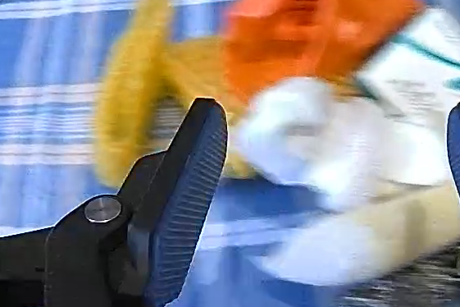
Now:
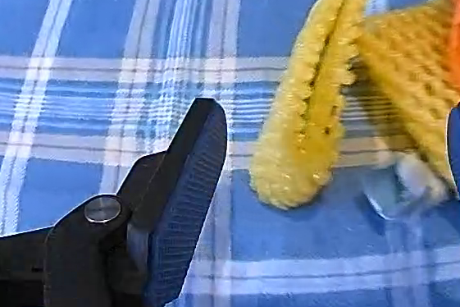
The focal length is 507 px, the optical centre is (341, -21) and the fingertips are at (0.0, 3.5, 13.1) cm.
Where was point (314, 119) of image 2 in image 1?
[122, 126]
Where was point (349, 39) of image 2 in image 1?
[150, 62]
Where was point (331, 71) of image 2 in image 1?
[135, 88]
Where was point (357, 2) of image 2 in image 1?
[155, 34]
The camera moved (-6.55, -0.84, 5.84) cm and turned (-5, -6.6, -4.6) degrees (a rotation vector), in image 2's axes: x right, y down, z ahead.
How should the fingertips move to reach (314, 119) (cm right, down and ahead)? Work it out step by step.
Same point in image 1: (122, 126)
Lens distortion: too large to triangulate
Depth ≈ 14.1 cm
Right of the camera = (x − centre x) × depth / focal length = (314 − 341) × 14.1 / 507 = -0.8 cm
Down from the camera = (y − centre y) × depth / focal length = (119 − (-21)) × 14.1 / 507 = 3.9 cm
Offset = (right, down, depth) − fingertips = (-0.8, 3.9, 14.1) − (0.0, 3.5, 13.1) = (-0.8, 0.4, 1.0) cm
Between the fingers? maybe
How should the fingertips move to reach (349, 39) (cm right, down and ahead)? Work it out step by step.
Same point in image 1: (150, 62)
Lens distortion: too large to triangulate
Depth ≈ 15.5 cm
Right of the camera = (x − centre x) × depth / focal length = (349 − 341) × 15.5 / 507 = 0.2 cm
Down from the camera = (y − centre y) × depth / focal length = (39 − (-21)) × 15.5 / 507 = 1.8 cm
Offset = (right, down, depth) − fingertips = (0.2, 1.8, 15.5) − (0.0, 3.5, 13.1) = (0.2, -1.7, 2.4) cm
Between the fingers? no
